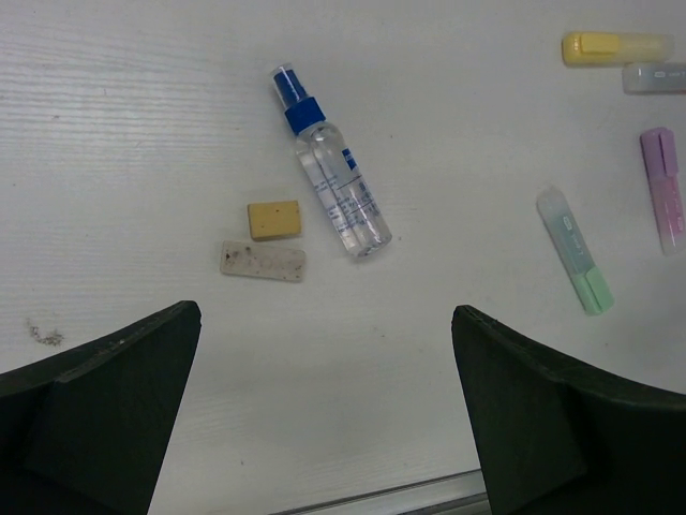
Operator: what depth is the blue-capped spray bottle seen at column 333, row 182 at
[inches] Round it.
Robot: From the viewpoint of this photo, the blue-capped spray bottle seen at column 333, row 182 is 11 in away.
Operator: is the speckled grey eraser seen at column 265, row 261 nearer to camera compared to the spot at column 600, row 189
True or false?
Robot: true
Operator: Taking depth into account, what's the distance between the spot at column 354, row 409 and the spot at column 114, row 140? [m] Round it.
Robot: The actual distance between the spot at column 354, row 409 and the spot at column 114, row 140 is close to 0.24 m.
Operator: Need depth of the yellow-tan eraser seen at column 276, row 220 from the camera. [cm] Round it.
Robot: The yellow-tan eraser seen at column 276, row 220 is at a depth of 27 cm.
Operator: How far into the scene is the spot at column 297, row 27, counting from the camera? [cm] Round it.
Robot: Along the camera's viewing axis, the spot at column 297, row 27 is 28 cm out.
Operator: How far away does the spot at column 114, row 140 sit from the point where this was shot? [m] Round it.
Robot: The distance between the lens and the spot at column 114, row 140 is 0.25 m.
